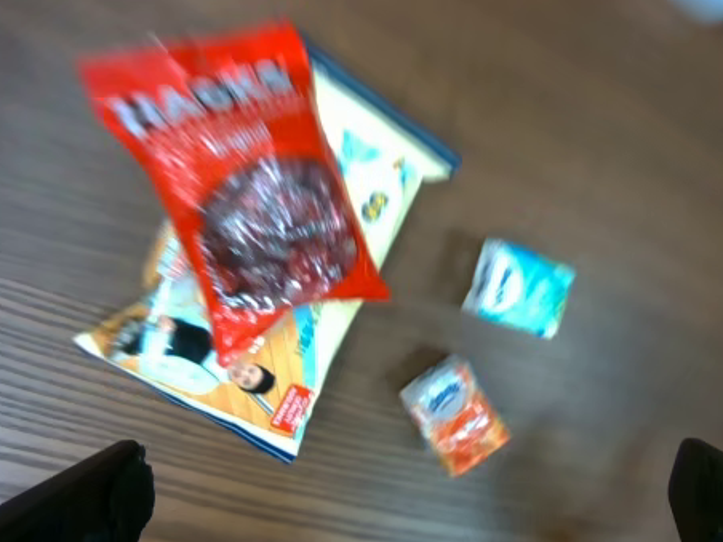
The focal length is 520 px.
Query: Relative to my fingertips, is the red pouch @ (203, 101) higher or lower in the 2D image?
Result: higher
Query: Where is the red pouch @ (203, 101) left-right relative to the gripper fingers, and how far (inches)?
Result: left by 4.1
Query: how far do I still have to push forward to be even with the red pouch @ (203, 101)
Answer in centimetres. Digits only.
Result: 19.9
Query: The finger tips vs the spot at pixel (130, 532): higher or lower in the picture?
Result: higher
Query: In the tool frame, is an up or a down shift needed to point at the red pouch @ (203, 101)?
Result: up
